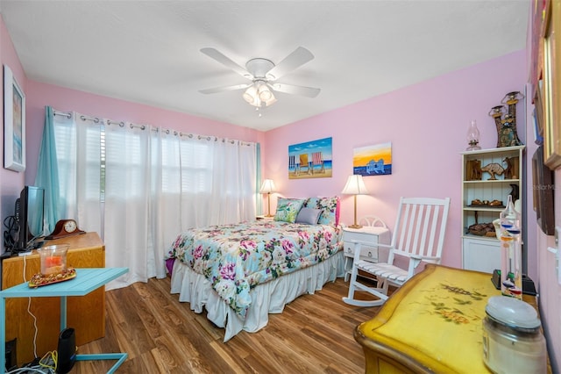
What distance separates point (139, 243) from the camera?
10.2 ft

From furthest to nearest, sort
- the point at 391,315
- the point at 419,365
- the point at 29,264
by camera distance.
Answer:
the point at 29,264
the point at 391,315
the point at 419,365

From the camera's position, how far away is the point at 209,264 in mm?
2166

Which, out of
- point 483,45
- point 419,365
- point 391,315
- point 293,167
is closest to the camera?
point 419,365

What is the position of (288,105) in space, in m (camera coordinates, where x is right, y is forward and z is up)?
(0.12, 3.38, 1.16)

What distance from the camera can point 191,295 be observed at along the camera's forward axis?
7.87 feet

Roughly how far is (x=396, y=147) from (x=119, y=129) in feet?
11.5

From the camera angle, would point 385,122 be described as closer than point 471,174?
No

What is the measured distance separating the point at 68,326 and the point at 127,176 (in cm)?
178

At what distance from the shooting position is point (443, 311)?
0.84m

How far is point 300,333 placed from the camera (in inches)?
77.3

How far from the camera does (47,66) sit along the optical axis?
2266 mm

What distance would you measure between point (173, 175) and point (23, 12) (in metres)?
2.12

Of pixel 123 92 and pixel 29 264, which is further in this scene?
pixel 123 92

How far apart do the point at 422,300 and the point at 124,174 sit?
3.40 metres

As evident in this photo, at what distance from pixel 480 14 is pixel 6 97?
3369 millimetres

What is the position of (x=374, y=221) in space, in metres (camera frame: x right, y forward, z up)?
(1.25, 3.12, -0.46)

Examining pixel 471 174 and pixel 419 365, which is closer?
pixel 419 365

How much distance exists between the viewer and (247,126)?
14.5 ft

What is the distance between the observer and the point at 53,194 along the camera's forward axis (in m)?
2.55

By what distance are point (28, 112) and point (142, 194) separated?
1.39 m

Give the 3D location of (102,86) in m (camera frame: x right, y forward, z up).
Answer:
(-2.04, 2.70, 1.15)

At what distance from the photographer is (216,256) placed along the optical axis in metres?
2.14
